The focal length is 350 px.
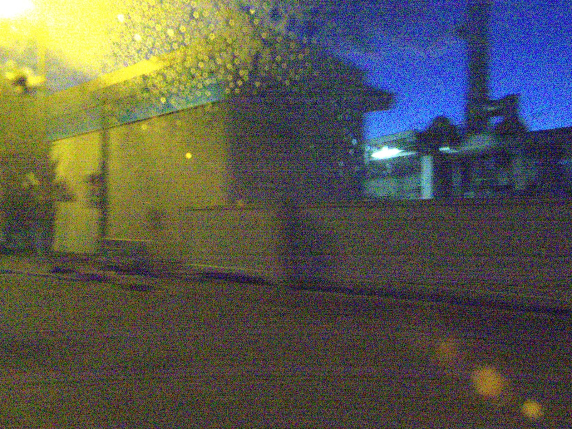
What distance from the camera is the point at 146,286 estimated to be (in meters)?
8.48

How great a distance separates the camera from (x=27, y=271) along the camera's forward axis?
450 inches

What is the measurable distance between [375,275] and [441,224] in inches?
68.0

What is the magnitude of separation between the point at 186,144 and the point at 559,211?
461 inches

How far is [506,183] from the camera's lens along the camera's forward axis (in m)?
23.6

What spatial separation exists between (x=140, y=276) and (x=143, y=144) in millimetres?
7022

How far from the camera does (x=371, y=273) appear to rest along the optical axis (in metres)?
7.83

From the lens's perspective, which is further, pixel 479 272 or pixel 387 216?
pixel 387 216

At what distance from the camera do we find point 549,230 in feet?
20.4

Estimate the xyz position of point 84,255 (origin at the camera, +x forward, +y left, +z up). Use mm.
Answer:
(16413, 9445, -1841)

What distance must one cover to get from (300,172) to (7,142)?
539 inches

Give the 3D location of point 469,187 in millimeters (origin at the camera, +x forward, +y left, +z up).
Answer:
(24247, -12677, 1784)

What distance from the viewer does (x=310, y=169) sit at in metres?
13.9

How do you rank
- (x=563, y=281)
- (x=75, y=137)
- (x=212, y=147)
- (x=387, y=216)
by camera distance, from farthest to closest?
1. (x=75, y=137)
2. (x=212, y=147)
3. (x=387, y=216)
4. (x=563, y=281)

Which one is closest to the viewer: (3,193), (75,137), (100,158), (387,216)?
(387,216)

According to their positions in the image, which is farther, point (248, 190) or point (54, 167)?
point (54, 167)

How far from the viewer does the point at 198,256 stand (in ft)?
34.8

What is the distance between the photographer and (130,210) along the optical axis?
15.3m

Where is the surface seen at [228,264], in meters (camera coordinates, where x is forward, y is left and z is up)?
(10.00, 1.64, -1.36)

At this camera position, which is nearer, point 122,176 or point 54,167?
point 122,176

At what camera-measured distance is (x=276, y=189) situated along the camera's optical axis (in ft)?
41.8

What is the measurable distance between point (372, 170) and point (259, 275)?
25548mm

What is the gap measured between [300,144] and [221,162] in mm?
3392
